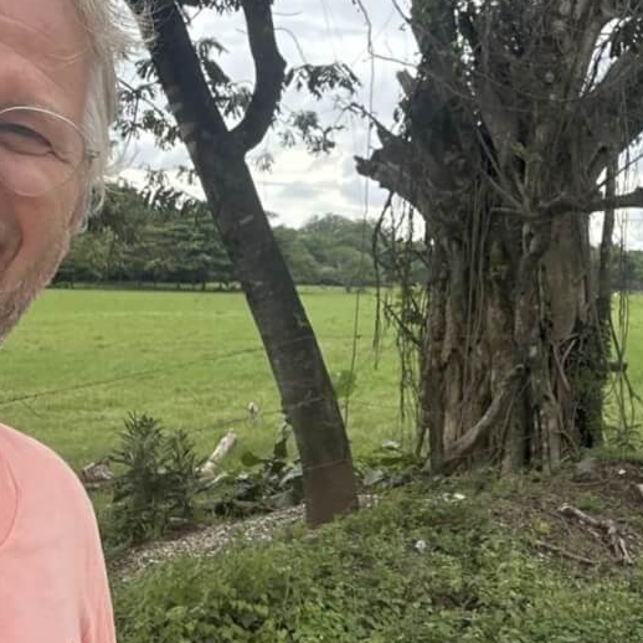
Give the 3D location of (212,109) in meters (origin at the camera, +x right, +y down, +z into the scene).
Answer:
(-0.73, -1.43, 7.03)

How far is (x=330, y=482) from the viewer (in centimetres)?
727

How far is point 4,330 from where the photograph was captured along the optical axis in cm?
142

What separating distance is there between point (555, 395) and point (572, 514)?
67.1 inches

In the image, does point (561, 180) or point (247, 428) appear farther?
point (247, 428)

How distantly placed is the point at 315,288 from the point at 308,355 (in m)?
2.67

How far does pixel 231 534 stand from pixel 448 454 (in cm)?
209

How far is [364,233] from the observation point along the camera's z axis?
30.9 feet

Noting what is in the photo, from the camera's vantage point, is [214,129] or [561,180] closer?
[214,129]

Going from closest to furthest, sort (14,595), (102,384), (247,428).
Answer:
(14,595), (247,428), (102,384)

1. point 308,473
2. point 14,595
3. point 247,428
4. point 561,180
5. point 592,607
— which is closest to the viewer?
point 14,595

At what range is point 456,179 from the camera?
9.00m

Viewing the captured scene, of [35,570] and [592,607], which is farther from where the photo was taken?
[592,607]

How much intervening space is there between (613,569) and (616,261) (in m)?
3.43

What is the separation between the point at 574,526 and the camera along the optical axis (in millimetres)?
7399

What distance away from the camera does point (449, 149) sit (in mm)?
8938

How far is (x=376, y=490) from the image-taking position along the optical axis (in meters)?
9.01

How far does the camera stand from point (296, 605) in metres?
5.50

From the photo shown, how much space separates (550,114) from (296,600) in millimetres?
4519

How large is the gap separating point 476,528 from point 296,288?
1.99 metres

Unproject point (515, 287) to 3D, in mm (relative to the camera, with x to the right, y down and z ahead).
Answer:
(1674, -298, 8978)

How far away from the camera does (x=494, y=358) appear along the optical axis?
9082 millimetres

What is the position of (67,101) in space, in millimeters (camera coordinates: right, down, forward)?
(-359, -313, 1486)
